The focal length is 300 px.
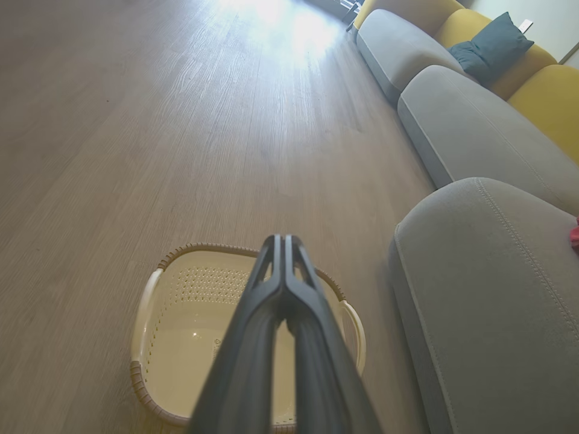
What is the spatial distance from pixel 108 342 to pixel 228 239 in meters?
0.283

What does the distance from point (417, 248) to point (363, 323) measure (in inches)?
8.09

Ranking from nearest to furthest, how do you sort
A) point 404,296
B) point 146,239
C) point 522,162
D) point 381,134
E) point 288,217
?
point 146,239 → point 404,296 → point 288,217 → point 522,162 → point 381,134

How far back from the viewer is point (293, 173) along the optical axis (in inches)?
35.26

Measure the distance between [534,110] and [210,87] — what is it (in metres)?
1.512

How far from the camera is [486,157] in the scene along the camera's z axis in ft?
3.276

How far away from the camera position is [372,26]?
2.072m

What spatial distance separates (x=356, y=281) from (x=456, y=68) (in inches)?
57.98

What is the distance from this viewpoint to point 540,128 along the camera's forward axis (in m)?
1.324

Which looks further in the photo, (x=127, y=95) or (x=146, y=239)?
(x=127, y=95)

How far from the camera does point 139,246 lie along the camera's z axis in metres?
0.553

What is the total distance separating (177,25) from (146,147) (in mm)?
834

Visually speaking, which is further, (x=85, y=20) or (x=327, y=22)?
(x=327, y=22)

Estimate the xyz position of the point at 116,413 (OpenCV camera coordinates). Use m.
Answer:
(-0.232, 0.263, 0.392)

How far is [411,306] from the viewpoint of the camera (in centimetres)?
62.4

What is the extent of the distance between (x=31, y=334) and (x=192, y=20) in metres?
1.411

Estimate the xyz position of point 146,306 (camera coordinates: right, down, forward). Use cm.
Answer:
(-16.5, 10.3, 34.2)

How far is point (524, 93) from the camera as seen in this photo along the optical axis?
1.447 m

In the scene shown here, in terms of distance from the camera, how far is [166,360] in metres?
0.443

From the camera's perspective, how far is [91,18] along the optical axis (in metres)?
0.983

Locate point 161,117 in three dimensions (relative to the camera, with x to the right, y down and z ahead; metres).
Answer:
(-0.355, -0.276, 0.806)

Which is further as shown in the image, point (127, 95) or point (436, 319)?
point (127, 95)

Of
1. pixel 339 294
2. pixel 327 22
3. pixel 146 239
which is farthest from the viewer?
pixel 327 22
